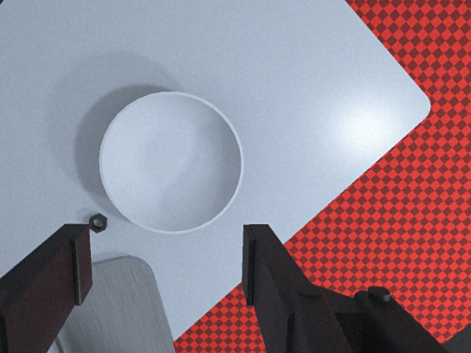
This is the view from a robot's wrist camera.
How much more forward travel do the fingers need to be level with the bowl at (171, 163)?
30.9 centimetres

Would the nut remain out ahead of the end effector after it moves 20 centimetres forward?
yep

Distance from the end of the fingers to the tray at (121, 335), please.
40.3 centimetres

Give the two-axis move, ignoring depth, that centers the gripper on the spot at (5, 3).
left 18.6 centimetres, then up 15.4 centimetres

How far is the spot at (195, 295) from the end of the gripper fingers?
36.6 centimetres

